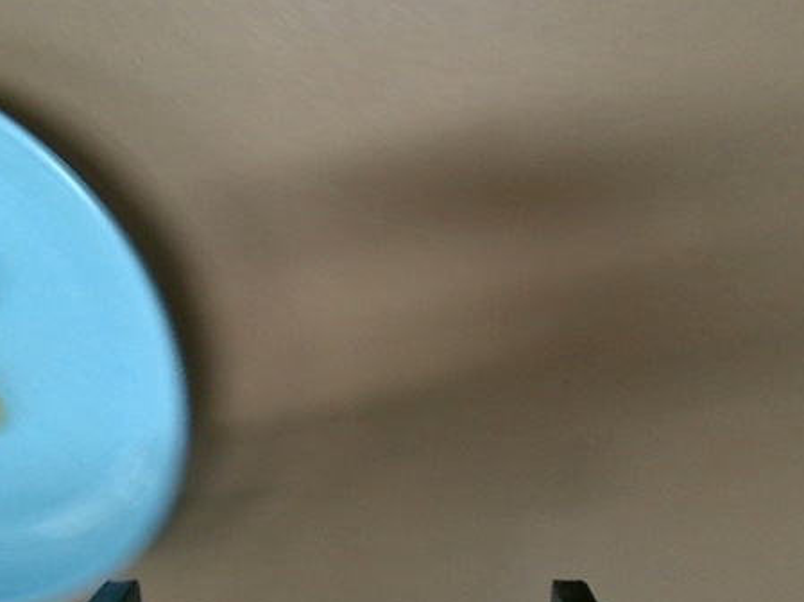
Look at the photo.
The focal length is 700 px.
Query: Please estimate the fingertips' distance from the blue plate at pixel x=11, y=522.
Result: The gap from the gripper tips to the blue plate at pixel x=11, y=522 is around 16.6 cm.
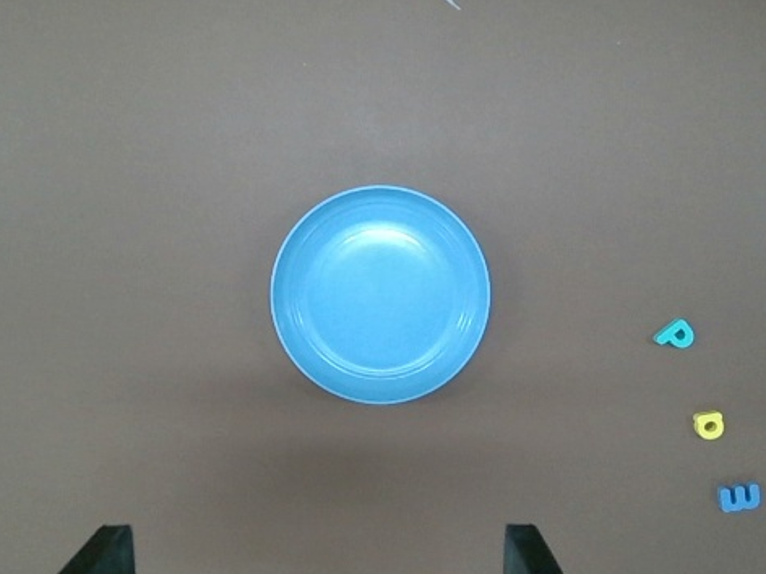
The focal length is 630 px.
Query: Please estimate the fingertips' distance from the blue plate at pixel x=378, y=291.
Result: The gap from the gripper tips to the blue plate at pixel x=378, y=291 is around 42.6 cm.
